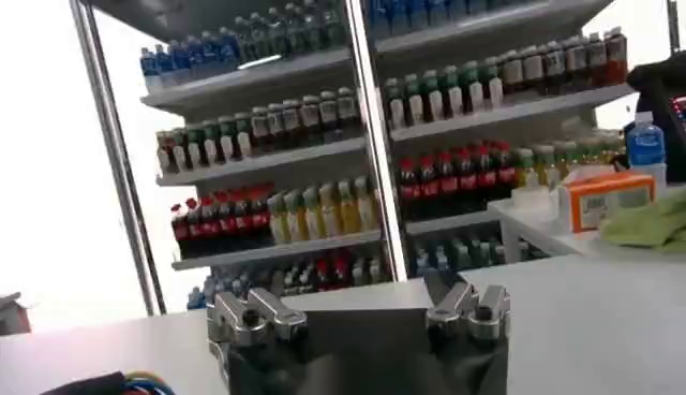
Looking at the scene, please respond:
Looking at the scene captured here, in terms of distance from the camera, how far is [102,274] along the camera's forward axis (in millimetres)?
2279

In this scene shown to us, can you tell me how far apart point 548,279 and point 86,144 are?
256.9 cm

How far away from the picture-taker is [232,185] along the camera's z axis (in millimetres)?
1780

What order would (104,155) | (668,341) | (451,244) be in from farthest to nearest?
(104,155) → (451,244) → (668,341)

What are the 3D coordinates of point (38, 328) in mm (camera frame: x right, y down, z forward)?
(-2111, 848, 2401)

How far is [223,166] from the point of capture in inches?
55.67

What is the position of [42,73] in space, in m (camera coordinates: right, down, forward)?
(-1.860, -0.796, 2.144)

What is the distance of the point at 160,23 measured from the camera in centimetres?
151.4

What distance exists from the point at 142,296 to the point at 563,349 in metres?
2.425

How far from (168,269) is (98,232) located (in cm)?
53.5

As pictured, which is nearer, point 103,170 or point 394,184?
point 394,184

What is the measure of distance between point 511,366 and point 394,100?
1110mm

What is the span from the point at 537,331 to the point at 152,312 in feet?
7.729

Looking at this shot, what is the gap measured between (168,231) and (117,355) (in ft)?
5.878

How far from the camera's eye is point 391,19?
1.322 metres

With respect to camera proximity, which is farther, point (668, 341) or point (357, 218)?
point (357, 218)

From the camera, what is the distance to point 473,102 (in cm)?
130.4

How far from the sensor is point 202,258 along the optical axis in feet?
4.692

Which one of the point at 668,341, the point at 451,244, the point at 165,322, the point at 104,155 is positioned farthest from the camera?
the point at 104,155

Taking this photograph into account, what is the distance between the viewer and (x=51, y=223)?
227.9 centimetres

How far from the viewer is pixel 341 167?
1.693 meters

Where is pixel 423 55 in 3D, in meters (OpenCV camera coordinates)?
(0.307, -0.595, 1.414)

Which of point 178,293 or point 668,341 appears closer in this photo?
point 668,341
